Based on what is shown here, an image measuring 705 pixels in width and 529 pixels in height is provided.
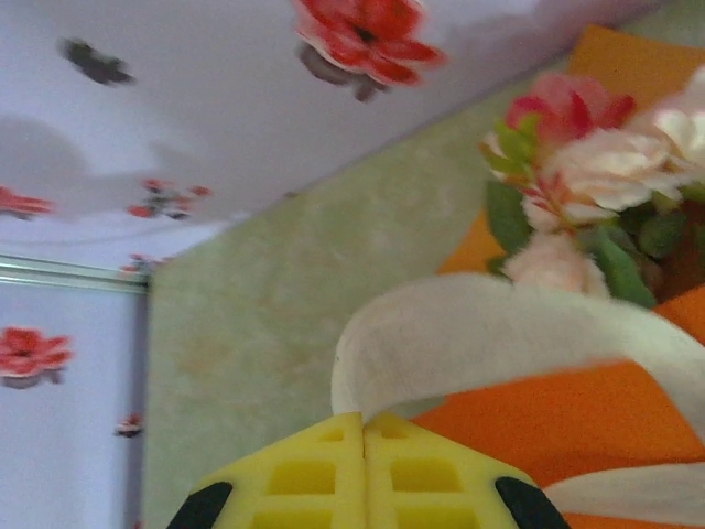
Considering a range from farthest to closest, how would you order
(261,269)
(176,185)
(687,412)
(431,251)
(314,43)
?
1. (261,269)
2. (176,185)
3. (431,251)
4. (314,43)
5. (687,412)

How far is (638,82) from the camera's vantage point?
252 millimetres

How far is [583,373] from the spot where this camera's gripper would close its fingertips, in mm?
170

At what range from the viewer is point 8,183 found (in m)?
0.412

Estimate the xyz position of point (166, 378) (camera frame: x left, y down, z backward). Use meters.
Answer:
(0.266, 0.159, -0.600)

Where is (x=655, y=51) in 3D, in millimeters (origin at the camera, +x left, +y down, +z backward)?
(-178, -127, -252)

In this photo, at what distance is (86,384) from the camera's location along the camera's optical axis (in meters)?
0.654

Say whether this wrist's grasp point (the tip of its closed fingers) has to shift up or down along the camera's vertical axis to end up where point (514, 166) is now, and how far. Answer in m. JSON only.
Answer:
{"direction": "up", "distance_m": 0.090}

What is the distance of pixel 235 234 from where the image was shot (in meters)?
0.537

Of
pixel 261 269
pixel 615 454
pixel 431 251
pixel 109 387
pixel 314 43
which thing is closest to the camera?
pixel 615 454

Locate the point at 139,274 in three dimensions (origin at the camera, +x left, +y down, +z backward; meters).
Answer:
(0.363, 0.016, -0.716)

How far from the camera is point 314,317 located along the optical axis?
420 millimetres

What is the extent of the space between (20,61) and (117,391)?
555mm

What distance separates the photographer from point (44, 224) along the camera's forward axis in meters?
0.504

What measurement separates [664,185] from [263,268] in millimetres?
384

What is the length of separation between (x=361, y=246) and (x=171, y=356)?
36.8 cm

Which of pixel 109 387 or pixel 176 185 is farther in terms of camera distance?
pixel 109 387

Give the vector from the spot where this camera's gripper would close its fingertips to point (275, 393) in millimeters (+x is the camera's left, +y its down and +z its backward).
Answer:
(84, 96, -349)

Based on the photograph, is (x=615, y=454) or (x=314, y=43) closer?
(x=615, y=454)

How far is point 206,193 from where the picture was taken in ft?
1.498

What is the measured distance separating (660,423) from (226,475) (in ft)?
0.663

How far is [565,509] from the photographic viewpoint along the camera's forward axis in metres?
0.214

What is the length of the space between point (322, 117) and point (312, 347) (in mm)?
212

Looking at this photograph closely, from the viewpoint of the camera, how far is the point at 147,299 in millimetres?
748

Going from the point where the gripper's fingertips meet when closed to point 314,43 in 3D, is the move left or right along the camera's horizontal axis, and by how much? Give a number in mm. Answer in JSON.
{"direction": "left", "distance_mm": 28}

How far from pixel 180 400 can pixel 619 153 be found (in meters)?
0.564
